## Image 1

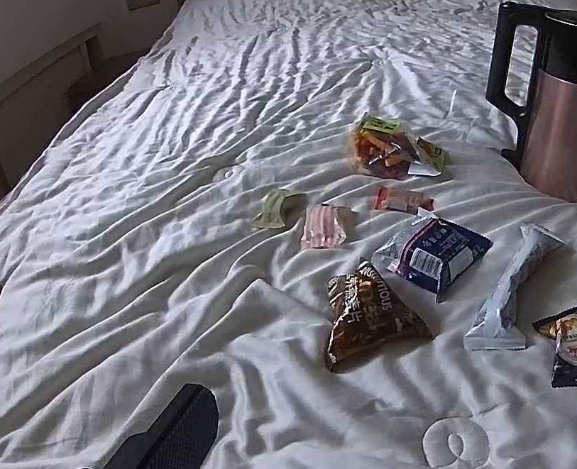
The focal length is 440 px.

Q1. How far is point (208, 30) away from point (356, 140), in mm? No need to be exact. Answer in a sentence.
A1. They're about 1018mm apart.

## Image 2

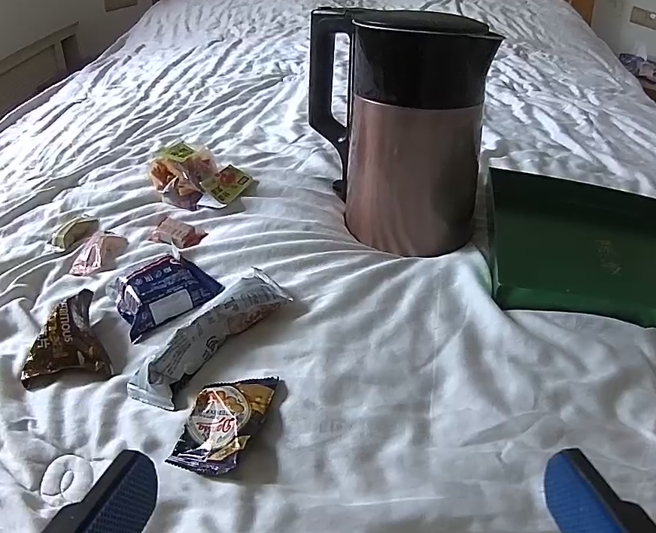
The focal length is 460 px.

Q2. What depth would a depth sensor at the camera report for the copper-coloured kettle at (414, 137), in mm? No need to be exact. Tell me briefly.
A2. Depth: 409mm.

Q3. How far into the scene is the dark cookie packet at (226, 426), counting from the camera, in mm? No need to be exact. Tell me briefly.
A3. About 290mm.

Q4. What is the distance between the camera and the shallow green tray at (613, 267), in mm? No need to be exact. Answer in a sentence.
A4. That's 443mm.

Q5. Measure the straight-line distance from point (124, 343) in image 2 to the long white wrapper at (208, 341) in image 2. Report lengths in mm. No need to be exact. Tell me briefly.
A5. Somewhere around 86mm.

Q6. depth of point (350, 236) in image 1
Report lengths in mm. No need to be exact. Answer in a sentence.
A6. The camera is 442mm from point (350, 236) in image 1.

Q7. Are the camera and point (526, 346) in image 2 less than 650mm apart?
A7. Yes

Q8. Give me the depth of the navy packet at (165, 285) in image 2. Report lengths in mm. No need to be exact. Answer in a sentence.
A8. It's roughly 400mm from the lens.

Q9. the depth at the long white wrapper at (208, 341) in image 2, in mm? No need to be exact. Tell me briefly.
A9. Close to 361mm.

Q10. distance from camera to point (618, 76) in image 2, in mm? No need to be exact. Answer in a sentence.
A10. The depth is 1113mm.

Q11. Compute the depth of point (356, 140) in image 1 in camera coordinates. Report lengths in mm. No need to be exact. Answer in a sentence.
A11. Its depth is about 519mm.

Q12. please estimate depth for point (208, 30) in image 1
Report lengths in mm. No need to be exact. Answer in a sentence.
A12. The camera is 1298mm from point (208, 30) in image 1.

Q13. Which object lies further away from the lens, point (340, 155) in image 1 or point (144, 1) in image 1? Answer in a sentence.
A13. That would be point (144, 1) in image 1.

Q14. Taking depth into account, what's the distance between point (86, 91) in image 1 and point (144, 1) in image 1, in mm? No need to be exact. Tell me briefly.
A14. Roughly 523mm in a straight line.

